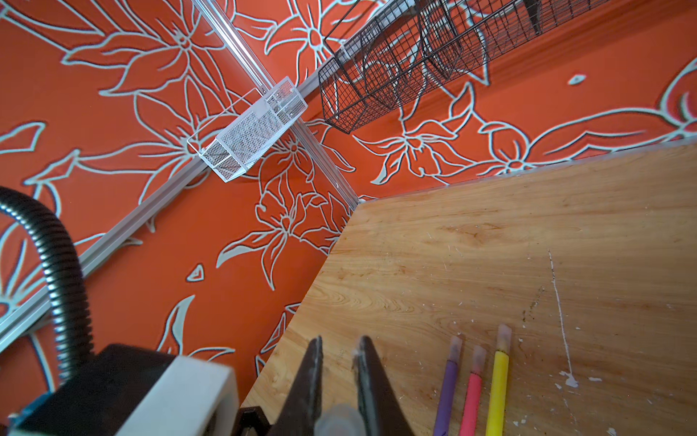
(1) How far off is pixel (366, 363) from whoever took this picture? A rough figure will do.
Solution: Around 0.07 m.
(2) How far off is pixel (66, 238) from whoever took this picture? A rough figure will do.
Solution: Around 0.09 m.
(3) How far off is pixel (512, 143) from whoever took this picture? A rough figure will do.
Solution: Around 0.52 m.
(4) How far off is pixel (552, 93) from whoever took this picture? A rough figure will do.
Solution: Around 0.43 m.
